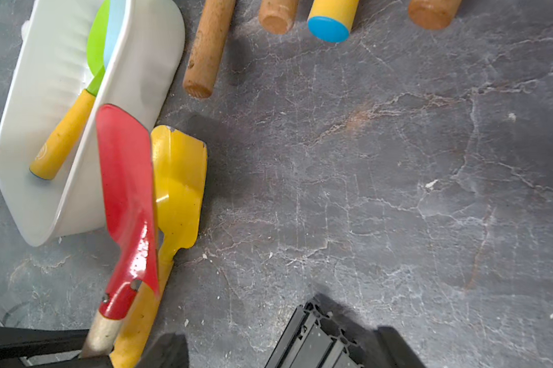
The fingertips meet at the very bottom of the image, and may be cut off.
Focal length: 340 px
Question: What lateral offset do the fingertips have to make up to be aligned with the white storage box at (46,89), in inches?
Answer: left 9.8 in

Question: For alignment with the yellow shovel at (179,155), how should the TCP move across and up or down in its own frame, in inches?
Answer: left 2.9 in / down 0.8 in

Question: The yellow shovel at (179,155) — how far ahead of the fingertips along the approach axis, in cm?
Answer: 16.7 cm

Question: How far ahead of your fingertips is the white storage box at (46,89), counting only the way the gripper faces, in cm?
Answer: 29.6 cm

